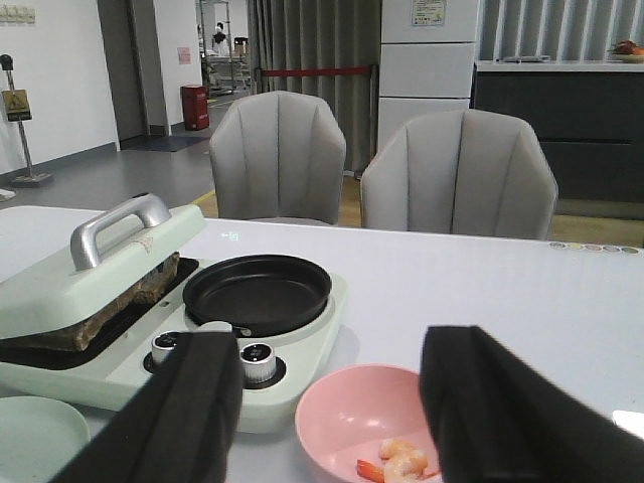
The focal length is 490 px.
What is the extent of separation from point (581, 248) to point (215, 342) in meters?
0.868

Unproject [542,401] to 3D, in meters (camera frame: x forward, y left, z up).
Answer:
(0.076, -0.034, -0.026)

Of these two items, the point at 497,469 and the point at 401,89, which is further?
the point at 401,89

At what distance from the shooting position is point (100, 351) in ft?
1.550

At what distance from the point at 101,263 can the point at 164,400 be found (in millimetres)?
422

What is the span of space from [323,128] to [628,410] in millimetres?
1402

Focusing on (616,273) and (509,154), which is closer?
(616,273)

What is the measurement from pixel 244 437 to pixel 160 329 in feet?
0.460

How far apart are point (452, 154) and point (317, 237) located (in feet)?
1.968

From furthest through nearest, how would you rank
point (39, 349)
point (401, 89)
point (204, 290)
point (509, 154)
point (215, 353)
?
1. point (401, 89)
2. point (509, 154)
3. point (204, 290)
4. point (39, 349)
5. point (215, 353)

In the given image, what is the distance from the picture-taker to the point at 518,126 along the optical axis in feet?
4.107

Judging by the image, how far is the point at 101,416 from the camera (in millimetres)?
472

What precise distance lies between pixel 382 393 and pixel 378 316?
0.204 metres

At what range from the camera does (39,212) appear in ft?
3.436

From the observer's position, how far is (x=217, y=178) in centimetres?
175.3

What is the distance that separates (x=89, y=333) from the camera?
47.0 cm

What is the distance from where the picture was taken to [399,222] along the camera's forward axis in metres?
1.333

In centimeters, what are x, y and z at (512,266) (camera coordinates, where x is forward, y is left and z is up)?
(77.6, -30.1, -5.7)

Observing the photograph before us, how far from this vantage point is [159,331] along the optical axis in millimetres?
503

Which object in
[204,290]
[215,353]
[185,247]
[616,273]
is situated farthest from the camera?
[185,247]

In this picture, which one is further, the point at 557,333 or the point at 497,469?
the point at 557,333

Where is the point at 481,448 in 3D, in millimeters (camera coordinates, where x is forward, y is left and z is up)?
(75, -24, -33)

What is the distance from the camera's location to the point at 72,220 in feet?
3.274
